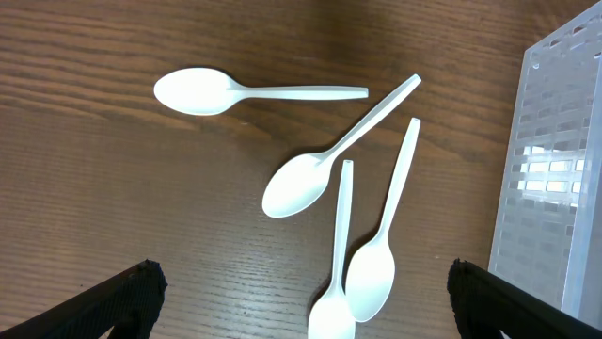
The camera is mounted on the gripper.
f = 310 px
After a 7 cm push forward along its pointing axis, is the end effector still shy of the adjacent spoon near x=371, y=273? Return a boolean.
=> True
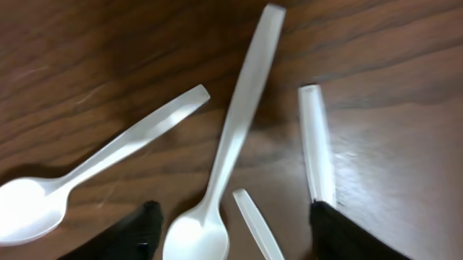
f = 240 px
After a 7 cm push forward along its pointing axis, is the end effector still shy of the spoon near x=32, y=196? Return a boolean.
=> False
